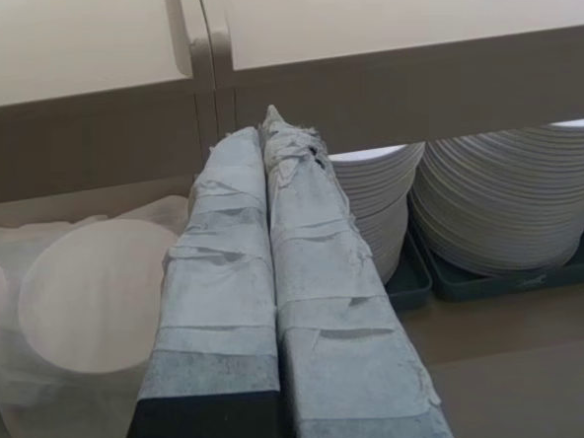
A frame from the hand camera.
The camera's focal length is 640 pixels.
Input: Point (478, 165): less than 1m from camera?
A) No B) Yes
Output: B
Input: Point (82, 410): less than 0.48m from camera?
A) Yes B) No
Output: B
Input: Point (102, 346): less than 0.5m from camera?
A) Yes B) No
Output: B
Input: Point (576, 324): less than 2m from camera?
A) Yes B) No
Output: A
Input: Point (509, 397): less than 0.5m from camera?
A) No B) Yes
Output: A
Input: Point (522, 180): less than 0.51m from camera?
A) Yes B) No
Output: B
